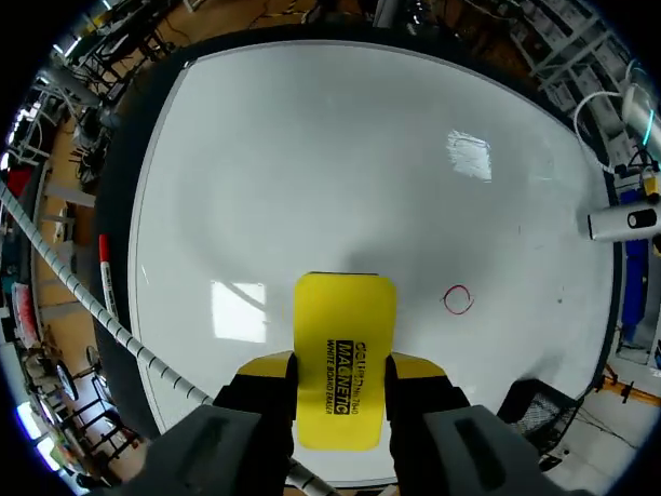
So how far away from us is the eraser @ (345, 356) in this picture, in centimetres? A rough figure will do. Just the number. 10
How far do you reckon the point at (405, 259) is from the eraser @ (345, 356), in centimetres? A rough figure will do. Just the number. 12
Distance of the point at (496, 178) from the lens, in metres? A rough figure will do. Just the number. 0.20
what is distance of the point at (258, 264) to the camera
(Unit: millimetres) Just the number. 190
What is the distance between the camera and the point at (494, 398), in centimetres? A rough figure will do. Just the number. 18
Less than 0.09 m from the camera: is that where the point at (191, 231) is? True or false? False
